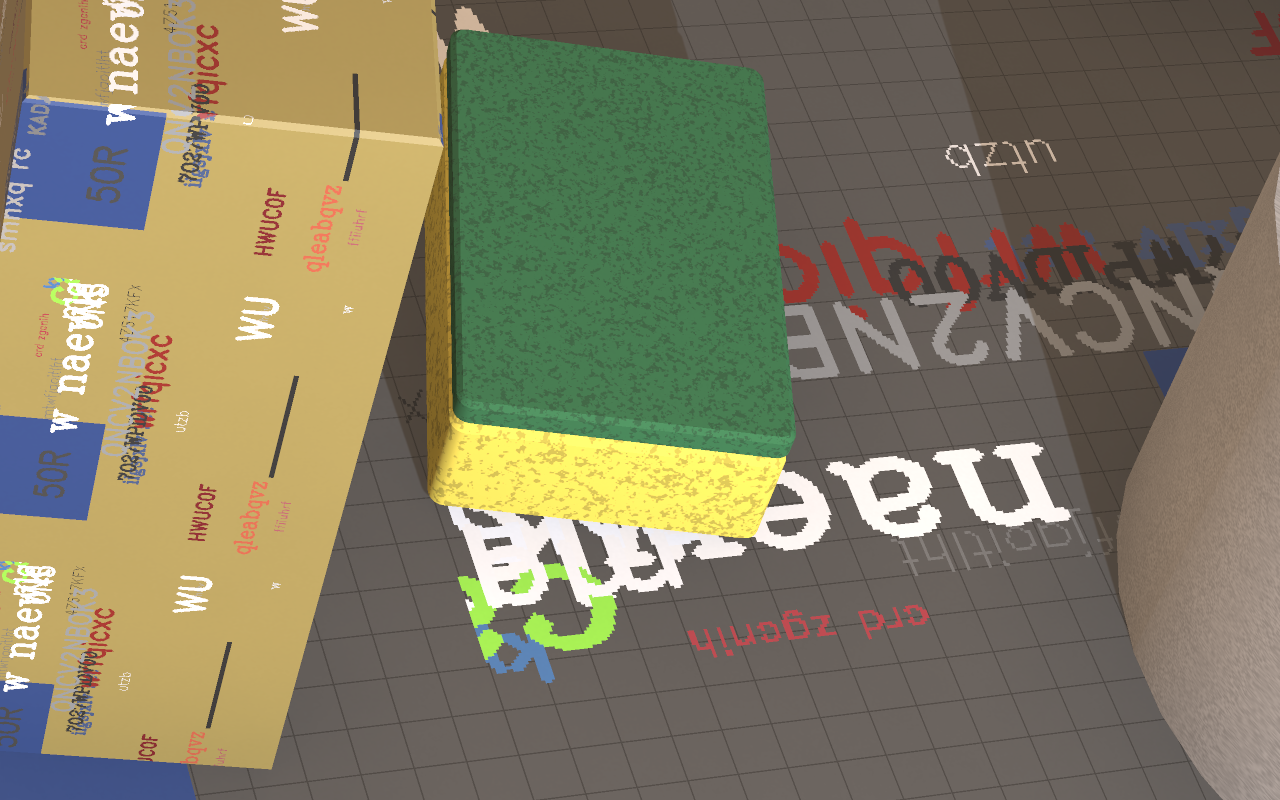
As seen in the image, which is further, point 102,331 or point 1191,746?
point 1191,746

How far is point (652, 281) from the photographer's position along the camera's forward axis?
720 millimetres

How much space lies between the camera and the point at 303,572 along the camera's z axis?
0.624 metres

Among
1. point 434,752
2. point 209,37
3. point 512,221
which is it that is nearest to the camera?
point 209,37

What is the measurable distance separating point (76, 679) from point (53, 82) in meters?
0.138

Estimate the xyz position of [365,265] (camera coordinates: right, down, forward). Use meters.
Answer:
(-0.041, -0.020, 0.568)

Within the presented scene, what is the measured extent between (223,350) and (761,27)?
0.264m

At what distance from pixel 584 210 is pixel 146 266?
0.175 metres

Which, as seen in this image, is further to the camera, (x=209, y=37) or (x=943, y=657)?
(x=943, y=657)

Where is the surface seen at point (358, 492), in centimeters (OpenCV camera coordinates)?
(-5.2, 1.7, 71.1)

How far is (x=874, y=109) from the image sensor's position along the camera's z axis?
81.0 cm

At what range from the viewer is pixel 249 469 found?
603mm

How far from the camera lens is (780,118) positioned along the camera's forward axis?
80.2 cm

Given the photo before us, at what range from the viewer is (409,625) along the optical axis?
0.694 metres

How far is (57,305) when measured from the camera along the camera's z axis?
57.0cm

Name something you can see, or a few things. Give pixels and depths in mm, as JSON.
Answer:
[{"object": "sponge", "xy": [604, 289], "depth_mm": 716}]

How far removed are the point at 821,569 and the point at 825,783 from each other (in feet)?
0.162

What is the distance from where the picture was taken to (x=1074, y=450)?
760 millimetres
